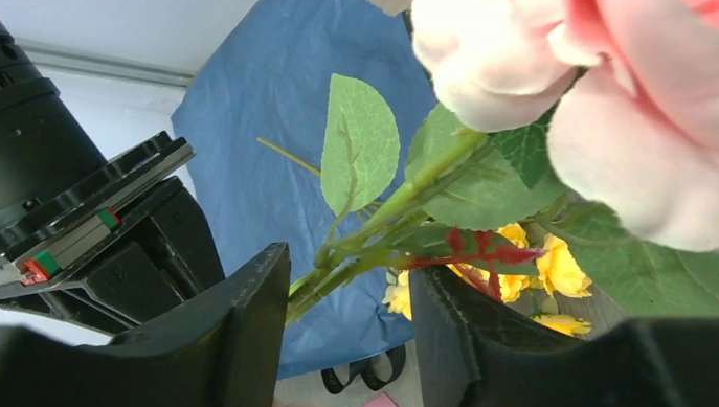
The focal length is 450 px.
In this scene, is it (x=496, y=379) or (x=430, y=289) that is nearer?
(x=496, y=379)

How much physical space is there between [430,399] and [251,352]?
0.132 feet

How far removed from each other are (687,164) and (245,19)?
71.6 centimetres

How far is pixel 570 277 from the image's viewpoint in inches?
12.90

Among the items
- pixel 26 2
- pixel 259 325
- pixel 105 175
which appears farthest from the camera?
pixel 26 2

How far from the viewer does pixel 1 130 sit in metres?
0.155

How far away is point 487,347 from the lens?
6.5 cm

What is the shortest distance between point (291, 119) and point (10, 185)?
46.1cm

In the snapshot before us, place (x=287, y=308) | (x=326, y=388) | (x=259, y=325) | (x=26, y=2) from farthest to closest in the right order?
1. (x=26, y=2)
2. (x=326, y=388)
3. (x=287, y=308)
4. (x=259, y=325)

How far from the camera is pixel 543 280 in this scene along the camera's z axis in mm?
352

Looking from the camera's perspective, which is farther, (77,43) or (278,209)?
(77,43)

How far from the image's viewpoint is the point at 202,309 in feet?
0.292

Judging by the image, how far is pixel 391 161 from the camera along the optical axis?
4.52 inches

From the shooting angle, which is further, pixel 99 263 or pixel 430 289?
pixel 99 263

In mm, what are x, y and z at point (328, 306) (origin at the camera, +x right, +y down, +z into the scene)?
(-38, 124, 550)

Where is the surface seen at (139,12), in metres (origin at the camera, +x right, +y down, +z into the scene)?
(-0.338, -0.294, 0.684)

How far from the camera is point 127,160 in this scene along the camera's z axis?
17.4cm

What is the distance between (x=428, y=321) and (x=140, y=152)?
0.454 feet

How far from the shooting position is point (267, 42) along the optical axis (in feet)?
2.121

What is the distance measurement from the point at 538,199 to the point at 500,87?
48 mm

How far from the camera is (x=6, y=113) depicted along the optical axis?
15.6cm

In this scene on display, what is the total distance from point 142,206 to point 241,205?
0.552 meters

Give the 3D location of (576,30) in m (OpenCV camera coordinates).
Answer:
(0.027, -0.021, 0.055)
